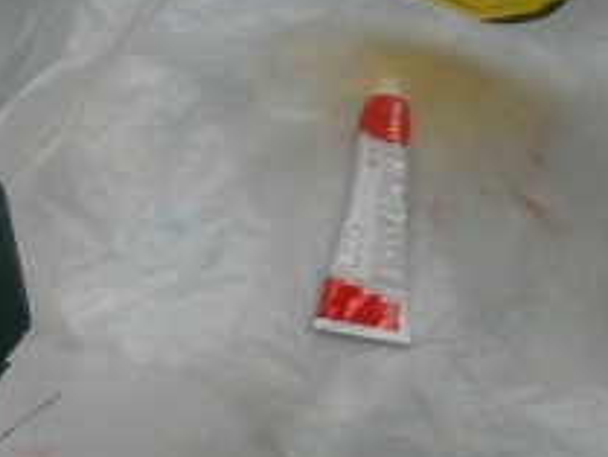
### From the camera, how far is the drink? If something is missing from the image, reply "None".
None

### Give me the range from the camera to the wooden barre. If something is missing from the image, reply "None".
None

### Work out how far the small red-and-white tube is from the camera's viewpoint. If something is missing from the image, reply "None".
24.2cm

### What's the distance to the point at (592,71) from the camera position?
34.4cm

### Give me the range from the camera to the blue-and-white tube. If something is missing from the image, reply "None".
None

